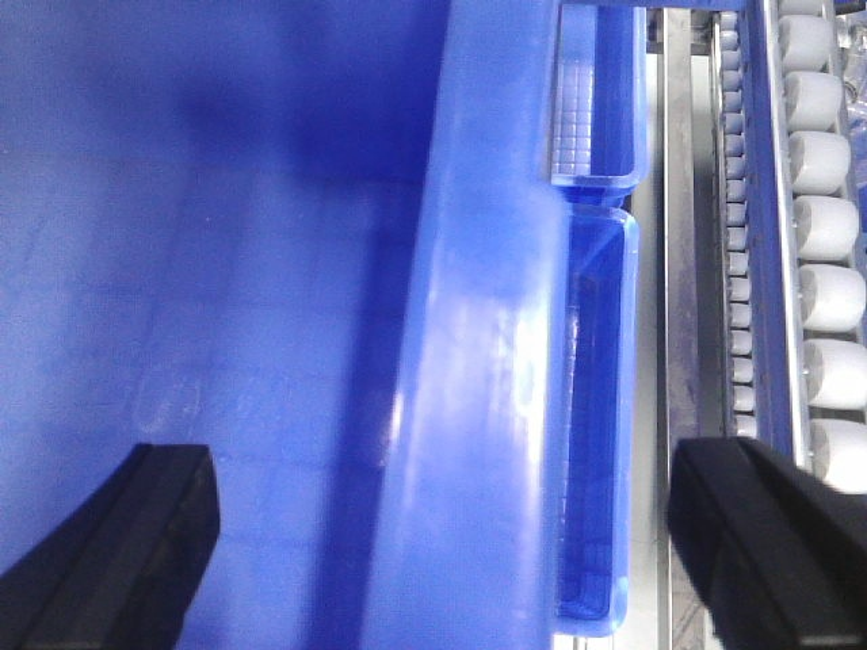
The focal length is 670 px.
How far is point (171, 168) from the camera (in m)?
0.306
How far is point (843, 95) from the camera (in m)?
0.344
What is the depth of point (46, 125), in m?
0.294
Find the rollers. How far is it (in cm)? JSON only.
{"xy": [827, 190], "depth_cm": 32.2}
